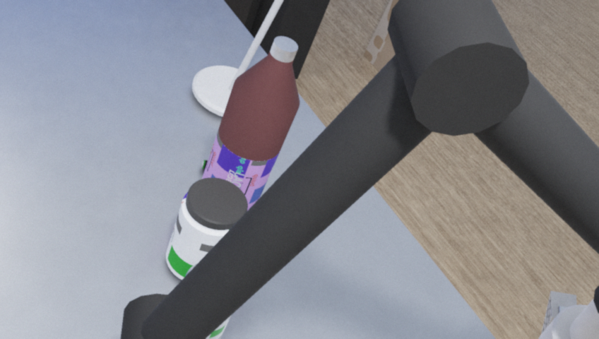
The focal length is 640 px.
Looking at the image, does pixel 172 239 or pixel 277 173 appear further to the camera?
pixel 277 173

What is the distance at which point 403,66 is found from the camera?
0.375 m

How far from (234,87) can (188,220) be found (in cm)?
17.3

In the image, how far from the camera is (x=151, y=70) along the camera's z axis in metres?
1.134

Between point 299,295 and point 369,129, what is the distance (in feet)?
1.775

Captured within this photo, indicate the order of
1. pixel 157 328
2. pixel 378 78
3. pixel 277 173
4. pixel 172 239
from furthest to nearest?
pixel 277 173 → pixel 172 239 → pixel 157 328 → pixel 378 78

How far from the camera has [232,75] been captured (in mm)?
1170

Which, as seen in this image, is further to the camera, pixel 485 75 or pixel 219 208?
pixel 219 208

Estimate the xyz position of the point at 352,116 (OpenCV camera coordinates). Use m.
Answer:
(0.034, -0.034, 0.406)

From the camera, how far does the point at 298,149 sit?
3.662ft

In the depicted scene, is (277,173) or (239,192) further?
(277,173)

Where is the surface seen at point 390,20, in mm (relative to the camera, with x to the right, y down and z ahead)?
(58, -94, 403)

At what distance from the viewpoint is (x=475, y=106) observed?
1.207 feet

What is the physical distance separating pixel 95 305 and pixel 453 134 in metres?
0.563

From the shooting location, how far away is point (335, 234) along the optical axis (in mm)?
1003

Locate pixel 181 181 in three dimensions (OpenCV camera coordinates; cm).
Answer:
(-18.0, 1.8, 97.5)

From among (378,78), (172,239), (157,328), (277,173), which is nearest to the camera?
(378,78)

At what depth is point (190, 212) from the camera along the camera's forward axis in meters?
0.776

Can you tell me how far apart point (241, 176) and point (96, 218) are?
0.213 m

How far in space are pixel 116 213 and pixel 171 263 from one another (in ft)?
0.386

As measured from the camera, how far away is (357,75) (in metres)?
2.948

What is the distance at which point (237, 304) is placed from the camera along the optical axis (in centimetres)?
51.8

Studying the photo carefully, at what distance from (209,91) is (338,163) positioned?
2.416 feet
